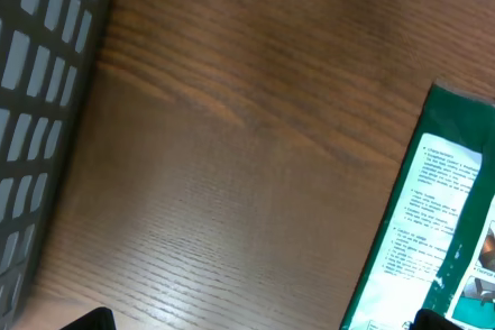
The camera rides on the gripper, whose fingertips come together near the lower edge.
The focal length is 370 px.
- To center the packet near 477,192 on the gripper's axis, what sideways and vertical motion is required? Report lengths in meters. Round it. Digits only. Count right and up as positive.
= +0.17, -0.05
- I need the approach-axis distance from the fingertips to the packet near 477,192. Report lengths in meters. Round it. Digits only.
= 0.19
